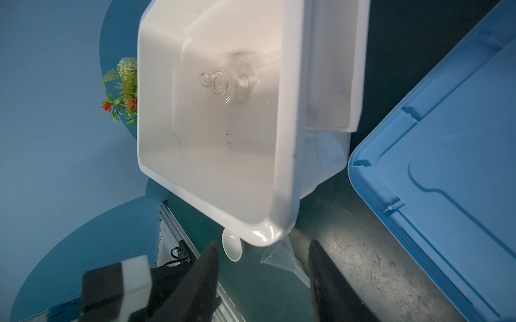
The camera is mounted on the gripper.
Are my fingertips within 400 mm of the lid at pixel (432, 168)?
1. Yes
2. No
1
